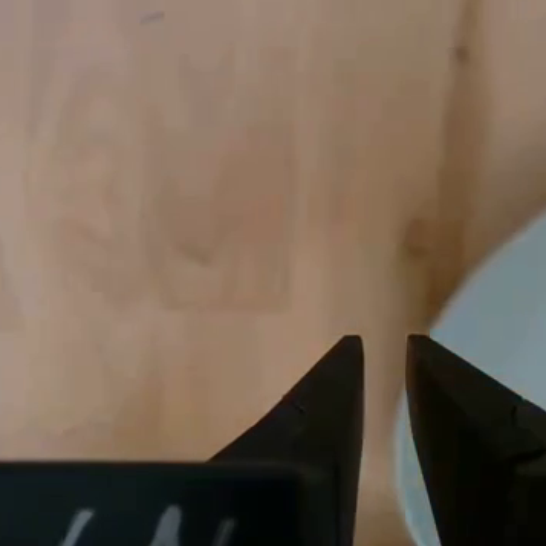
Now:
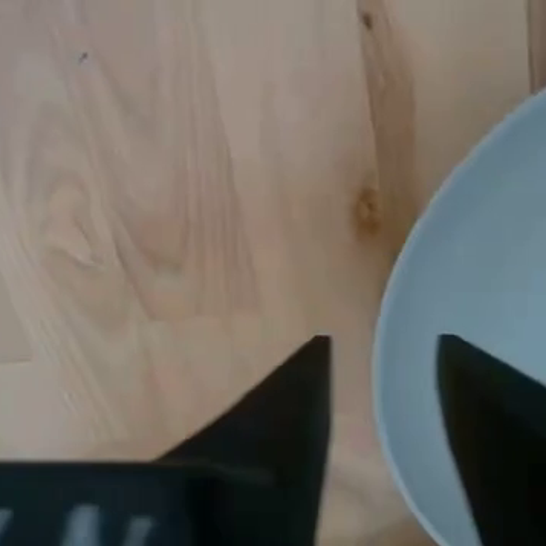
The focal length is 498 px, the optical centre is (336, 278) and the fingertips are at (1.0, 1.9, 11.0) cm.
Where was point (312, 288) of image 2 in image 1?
[345, 299]
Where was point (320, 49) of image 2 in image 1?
[409, 72]
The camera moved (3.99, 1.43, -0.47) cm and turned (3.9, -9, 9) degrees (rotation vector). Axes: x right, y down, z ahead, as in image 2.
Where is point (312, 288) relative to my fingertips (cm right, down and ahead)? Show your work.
In image 1: (345, 299)
Lens distortion: small
Without the rotation = (345, 299) rotated by (-3.9, 9, -9) degrees = (430, 326)
Parallax in x = 430 - 312 = 118 px
Pixels from centre = 430 - 336 = 94 px
Depth = (focal length · move right - pixels from centre · move ahead) / parallax = (498 · 3.99 - 94 · (-0.47)) / 118 = (1987.02 - (-44.18)) / 118 = 2031.2 / 118 = 17.2 cm
Right of the camera = (x - centre x) · depth / focal length = (312 - 336) · 17.2 / 498 = -0.8 cm
Down from the camera = (y - centre y) · depth / focal length = (288 - 278) · 17.2 / 498 = 0.3 cm
Offset = (right, down, depth) - fingertips = (-0.8, 0.3, 17.2) - (1.0, 1.9, 11.0) = (-1.8, -1.6, 6.2) cm
Is that point where the fingertips would close? no
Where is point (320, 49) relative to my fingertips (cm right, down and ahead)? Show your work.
In image 1: (409, 72)
Lens distortion: small
Without the rotation = (409, 72) rotated by (-3.9, 9, -9) degrees = (457, 90)
Parallax in x = 457 - 320 = 137 px
Pixels from centre = 457 - 336 = 121 px
Depth = (focal length · move right - pixels from centre · move ahead) / parallax = (498 · 3.99 - 121 · (-0.47)) / 137 = (1987.02 - (-56.87)) / 137 = 2043.89 / 137 = 14.9 cm
Right of the camera = (x - centre x) · depth / focal length = (320 - 336) · 14.9 / 498 = -0.5 cm
Down from the camera = (y - centre y) · depth / focal length = (49 - 278) · 14.9 / 498 = -6.9 cm
Offset = (right, down, depth) - fingertips = (-0.5, -6.9, 14.9) - (1.0, 1.9, 11.0) = (-1.5, -8.8, 3.9) cm
Is that point where the fingertips would close? no
